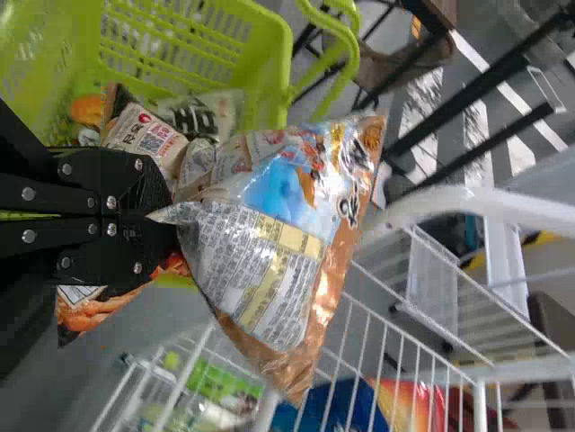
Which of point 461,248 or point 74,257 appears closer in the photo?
point 74,257

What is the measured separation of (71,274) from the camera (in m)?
0.11

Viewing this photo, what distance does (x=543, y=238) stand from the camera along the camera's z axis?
1.75 meters

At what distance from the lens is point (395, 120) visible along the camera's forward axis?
2.63 metres

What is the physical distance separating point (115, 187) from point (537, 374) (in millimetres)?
434

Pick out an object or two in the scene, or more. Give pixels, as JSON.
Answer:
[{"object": "bag", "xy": [269, 235]}]

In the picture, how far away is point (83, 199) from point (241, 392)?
0.74 m

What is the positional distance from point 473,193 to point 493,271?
1.44 m

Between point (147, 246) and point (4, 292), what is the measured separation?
0.06 meters

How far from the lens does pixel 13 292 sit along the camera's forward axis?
0.315 ft

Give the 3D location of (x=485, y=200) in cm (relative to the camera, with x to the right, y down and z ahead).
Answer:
(13.2, -0.9, 24.0)

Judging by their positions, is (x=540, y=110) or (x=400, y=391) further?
(x=540, y=110)

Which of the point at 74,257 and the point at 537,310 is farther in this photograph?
the point at 537,310

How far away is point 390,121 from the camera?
258.4 centimetres

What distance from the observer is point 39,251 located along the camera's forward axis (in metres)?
0.11

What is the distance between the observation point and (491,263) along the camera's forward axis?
4.892 ft

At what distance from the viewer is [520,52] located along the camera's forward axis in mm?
1510

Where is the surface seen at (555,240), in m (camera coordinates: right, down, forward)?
(1.270, 0.129, 1.686)
